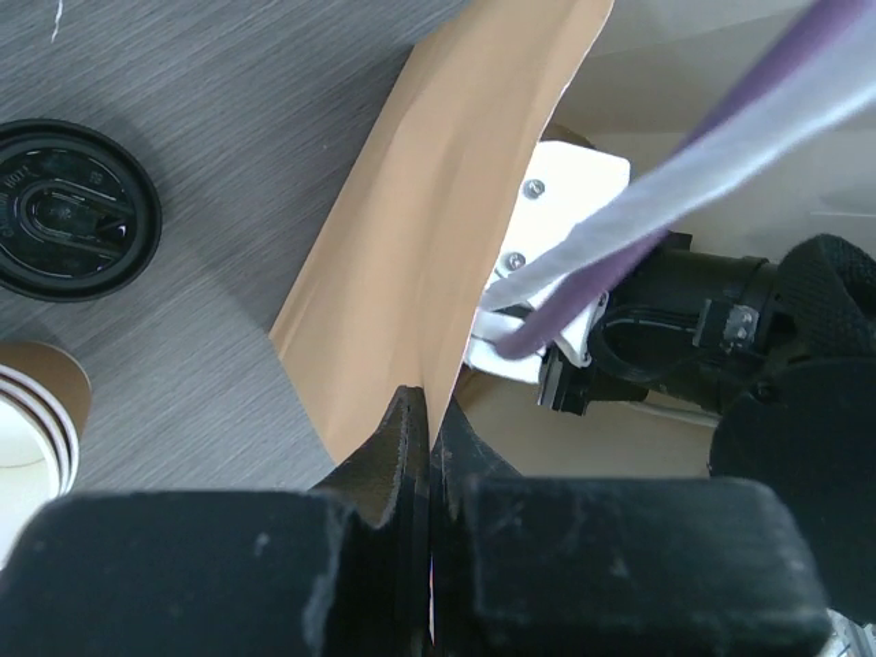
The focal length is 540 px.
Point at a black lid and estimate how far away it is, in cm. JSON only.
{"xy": [80, 208], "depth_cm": 25.8}
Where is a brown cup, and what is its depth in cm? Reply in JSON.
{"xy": [49, 366], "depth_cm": 26.4}
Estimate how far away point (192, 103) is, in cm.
30.3
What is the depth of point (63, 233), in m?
0.257
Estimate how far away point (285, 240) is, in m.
0.336
